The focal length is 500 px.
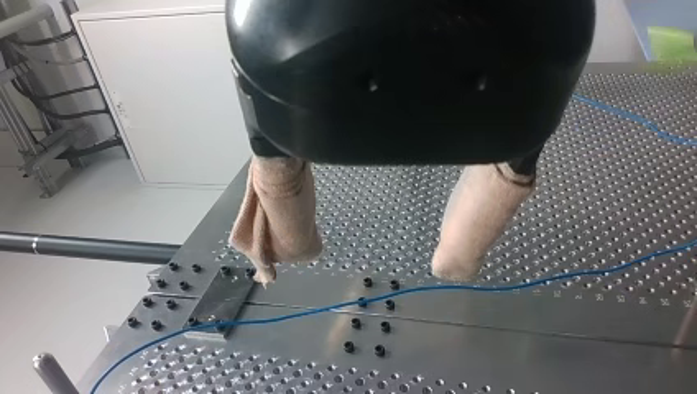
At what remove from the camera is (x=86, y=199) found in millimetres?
2064

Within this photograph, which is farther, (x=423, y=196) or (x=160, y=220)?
(x=160, y=220)

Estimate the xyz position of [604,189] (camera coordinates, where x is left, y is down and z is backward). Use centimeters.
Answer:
(-32.9, -3.0, -66.1)

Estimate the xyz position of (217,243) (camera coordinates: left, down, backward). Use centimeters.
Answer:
(17.4, 4.0, -63.8)

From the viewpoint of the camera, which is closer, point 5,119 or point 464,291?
point 464,291

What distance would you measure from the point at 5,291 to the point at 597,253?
1.857 m

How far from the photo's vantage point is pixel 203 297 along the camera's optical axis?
55.3 cm

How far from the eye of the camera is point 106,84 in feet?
5.929

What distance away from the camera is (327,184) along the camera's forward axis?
733 mm

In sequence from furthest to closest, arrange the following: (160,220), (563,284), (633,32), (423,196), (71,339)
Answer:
1. (160,220)
2. (71,339)
3. (633,32)
4. (423,196)
5. (563,284)

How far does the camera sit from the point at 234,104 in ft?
5.763

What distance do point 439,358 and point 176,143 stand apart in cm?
168.9

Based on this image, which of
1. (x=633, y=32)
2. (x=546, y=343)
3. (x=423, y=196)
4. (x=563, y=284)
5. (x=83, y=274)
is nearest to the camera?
(x=546, y=343)

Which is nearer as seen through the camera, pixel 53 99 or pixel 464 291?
pixel 464 291

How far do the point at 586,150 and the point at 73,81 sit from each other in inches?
77.96

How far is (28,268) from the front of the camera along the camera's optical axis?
1781 mm

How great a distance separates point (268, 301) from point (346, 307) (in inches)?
3.43

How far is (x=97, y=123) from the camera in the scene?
2124 mm

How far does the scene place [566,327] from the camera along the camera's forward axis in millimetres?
478

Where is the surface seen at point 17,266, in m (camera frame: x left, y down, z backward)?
(1.207, 0.195, -1.793)

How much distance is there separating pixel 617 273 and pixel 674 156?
0.282 meters

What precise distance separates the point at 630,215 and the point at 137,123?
175.8 centimetres

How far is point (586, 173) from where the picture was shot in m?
0.696
